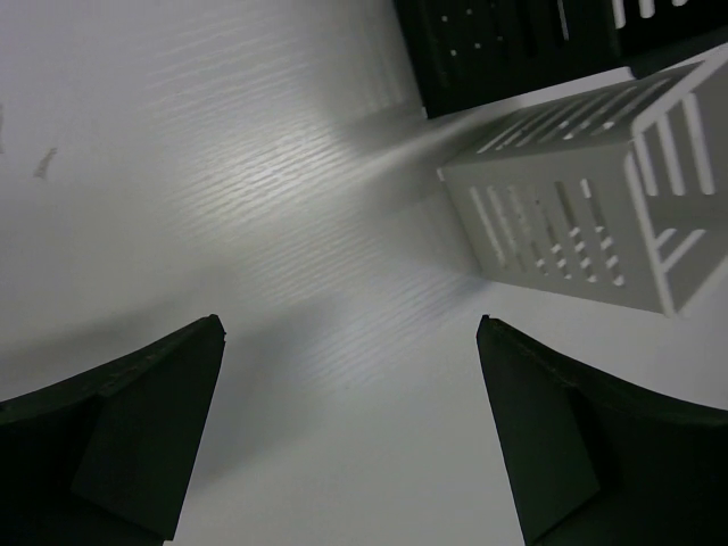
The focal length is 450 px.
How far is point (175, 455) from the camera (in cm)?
11.4
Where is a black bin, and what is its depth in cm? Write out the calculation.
Pixel: (479, 51)
Edges: (412, 59), (684, 59)
Apparent span = 684 - 412 = 272 px
True span ≈ 11.4 cm
Depth = focal length · true span / apparent span = 450 · 11.4 / 272 = 18.9 cm
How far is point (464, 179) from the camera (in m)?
0.226
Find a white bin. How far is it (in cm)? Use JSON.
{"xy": [589, 196], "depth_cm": 16.9}
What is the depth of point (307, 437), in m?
0.222
